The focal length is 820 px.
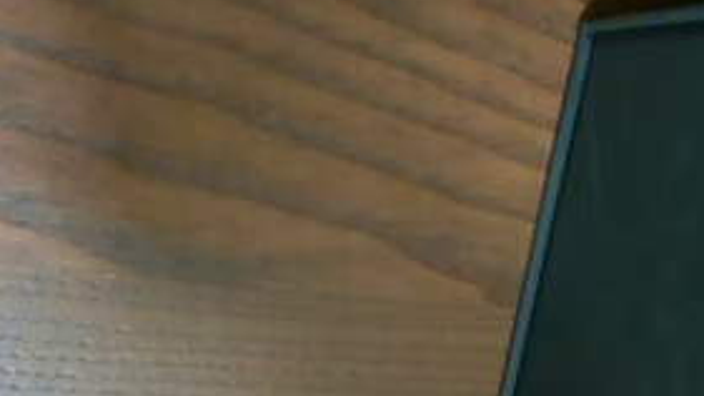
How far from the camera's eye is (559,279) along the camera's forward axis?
20.2cm

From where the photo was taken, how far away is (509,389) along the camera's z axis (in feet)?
0.694

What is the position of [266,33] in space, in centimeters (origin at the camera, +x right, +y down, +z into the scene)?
(-1.7, -3.5, 18.3)

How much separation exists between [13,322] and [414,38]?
0.337 ft

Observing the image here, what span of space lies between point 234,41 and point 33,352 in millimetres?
74

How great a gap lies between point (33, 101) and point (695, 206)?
0.437ft

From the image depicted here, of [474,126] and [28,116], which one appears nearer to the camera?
[28,116]

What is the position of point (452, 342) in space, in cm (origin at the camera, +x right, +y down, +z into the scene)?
(2.6, 3.7, 20.7)

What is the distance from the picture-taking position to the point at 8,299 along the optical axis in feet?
0.566

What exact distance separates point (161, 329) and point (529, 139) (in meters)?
0.099

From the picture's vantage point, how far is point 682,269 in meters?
0.165

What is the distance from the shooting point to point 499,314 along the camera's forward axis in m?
0.210

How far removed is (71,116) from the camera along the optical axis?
17.2 centimetres

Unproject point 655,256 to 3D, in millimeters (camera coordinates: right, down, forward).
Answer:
(68, 13, 173)

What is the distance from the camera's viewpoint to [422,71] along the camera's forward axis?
0.640ft

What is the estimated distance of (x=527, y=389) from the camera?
206 millimetres

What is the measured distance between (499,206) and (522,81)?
32 millimetres

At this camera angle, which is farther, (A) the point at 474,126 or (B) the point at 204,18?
(A) the point at 474,126

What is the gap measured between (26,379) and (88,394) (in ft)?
0.039

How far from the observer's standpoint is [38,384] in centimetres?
17.6

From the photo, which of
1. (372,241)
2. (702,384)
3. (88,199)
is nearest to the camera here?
(702,384)

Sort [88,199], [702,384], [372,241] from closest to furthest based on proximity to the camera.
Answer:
[702,384]
[88,199]
[372,241]

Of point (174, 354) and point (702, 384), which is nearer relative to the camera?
point (702, 384)
